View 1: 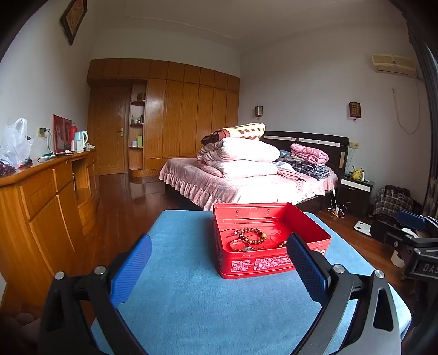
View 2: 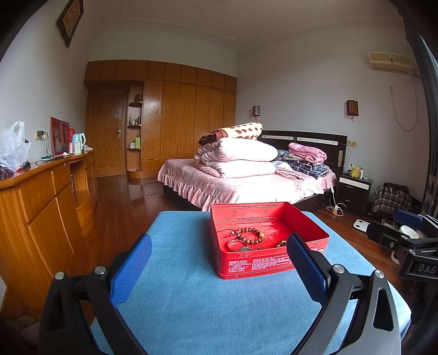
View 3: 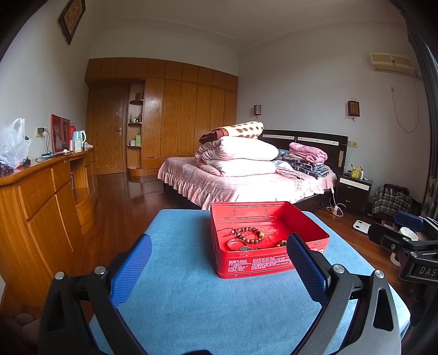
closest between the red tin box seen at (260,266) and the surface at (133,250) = surface at (133,250)
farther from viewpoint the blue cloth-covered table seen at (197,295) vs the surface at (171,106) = surface at (171,106)
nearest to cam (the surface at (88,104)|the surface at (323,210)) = surface at (323,210)
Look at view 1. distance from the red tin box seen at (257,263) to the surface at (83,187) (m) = 1.9
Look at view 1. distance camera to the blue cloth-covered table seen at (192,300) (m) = 0.2
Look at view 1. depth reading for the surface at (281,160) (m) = 2.4
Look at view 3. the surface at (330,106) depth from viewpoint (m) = 2.0
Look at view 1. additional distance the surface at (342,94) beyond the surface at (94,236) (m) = 0.7
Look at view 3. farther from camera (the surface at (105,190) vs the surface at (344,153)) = surface at (105,190)
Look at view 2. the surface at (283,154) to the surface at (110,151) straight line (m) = 3.5
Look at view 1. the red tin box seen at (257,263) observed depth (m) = 0.3
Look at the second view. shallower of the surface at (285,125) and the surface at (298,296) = surface at (298,296)
